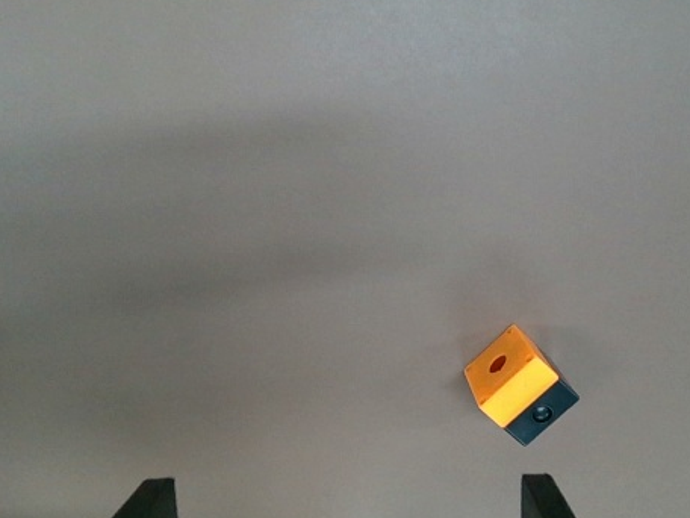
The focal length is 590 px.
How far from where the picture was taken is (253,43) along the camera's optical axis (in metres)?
0.50

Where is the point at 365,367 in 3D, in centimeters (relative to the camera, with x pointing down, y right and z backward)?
(10.9, 2.1, -59.1)

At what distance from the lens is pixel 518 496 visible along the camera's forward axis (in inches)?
25.32

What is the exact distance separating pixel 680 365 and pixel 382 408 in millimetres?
320

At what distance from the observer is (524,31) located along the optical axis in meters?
0.49

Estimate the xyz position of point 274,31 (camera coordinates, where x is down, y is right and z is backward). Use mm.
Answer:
(-189, -58, -494)

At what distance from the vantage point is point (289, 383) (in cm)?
59.6

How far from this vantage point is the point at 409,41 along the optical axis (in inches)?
19.53

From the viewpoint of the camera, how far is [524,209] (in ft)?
1.77

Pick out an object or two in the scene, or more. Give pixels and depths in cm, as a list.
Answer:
- orange cube (519, 386): 51.8 cm

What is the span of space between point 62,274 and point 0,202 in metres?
0.08

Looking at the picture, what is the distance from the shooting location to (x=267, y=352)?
0.58 m

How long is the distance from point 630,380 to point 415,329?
0.793 ft

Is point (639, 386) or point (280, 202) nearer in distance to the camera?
point (280, 202)

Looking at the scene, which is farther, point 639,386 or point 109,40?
point 639,386

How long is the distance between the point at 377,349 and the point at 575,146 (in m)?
0.27

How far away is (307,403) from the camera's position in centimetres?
60.3

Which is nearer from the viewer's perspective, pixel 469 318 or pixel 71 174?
pixel 71 174
